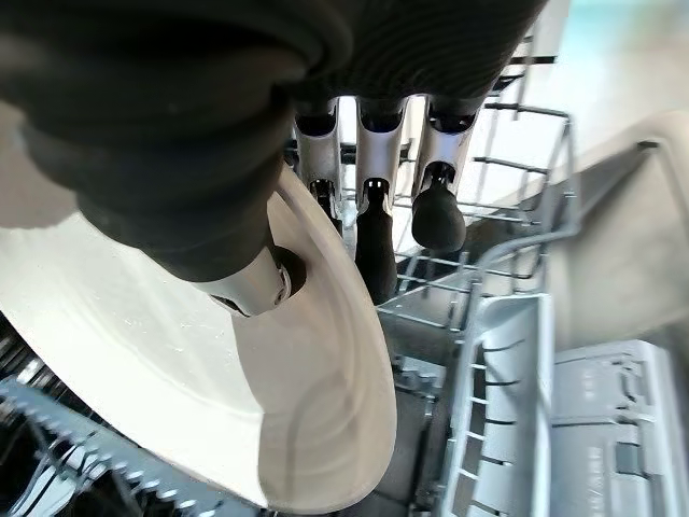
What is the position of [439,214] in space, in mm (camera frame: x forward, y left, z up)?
(148, -49, 26)

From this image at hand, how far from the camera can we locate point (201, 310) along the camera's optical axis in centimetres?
19.0

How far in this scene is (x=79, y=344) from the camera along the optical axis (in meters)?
0.234

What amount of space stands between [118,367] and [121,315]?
0.158 feet

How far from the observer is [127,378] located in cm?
23.7

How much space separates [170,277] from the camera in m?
0.179

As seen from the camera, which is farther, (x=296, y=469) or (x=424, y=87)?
(x=296, y=469)

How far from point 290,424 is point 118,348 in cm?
12.9

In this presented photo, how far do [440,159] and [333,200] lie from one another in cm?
5.0

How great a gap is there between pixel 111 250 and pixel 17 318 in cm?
9.9

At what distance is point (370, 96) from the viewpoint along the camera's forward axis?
0.082m

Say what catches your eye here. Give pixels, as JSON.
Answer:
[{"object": "wire rack", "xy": [496, 217]}]

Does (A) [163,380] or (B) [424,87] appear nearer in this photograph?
(B) [424,87]

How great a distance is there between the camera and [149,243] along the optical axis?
73 mm

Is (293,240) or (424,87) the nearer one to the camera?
(424,87)

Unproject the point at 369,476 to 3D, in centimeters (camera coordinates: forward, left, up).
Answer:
(16.2, -2.0, -9.6)

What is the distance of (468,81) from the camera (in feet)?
0.257

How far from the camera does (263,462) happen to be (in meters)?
0.209
